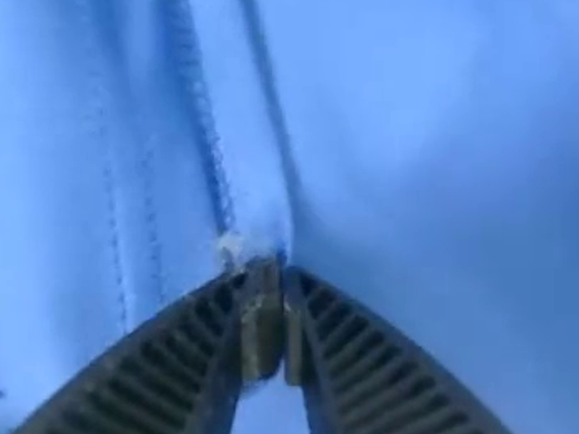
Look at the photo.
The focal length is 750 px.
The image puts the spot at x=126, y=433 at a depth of 9.2 cm.
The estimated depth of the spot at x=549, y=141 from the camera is 13.6 cm.
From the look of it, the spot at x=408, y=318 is 14.7 cm from the camera.
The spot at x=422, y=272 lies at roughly 14.4 cm from the camera.
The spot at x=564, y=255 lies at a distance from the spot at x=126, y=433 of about 9.1 cm.
